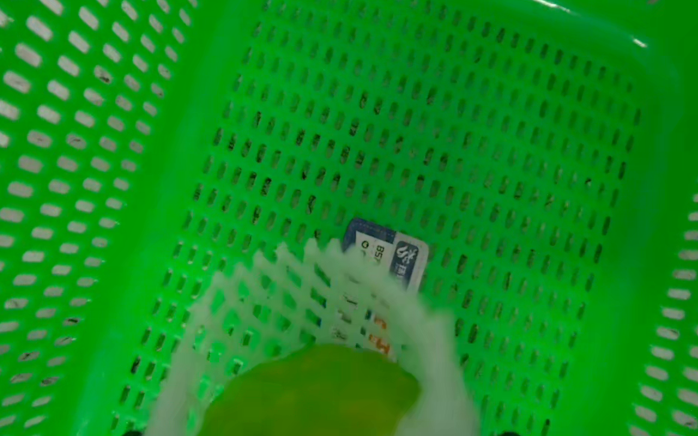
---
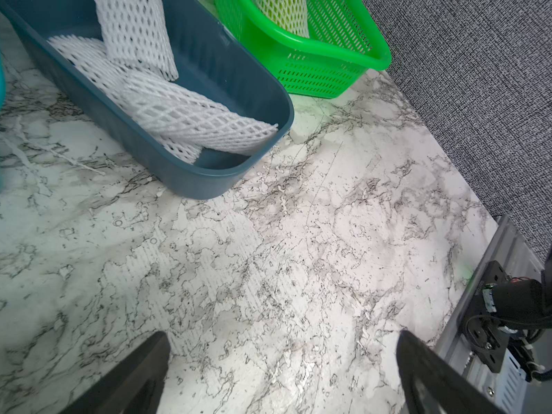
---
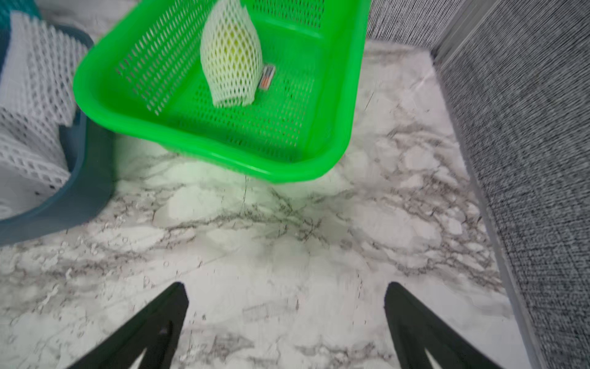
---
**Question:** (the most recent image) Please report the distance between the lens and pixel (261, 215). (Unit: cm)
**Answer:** 25.5 cm.

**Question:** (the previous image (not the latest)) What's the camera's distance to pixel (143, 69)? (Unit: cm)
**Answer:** 22.6 cm.

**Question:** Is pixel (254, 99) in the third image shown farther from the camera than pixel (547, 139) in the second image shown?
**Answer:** No.

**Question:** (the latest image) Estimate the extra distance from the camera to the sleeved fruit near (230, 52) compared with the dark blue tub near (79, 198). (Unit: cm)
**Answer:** 7.0 cm.

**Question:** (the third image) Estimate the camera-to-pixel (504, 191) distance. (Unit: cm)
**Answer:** 31.5 cm.

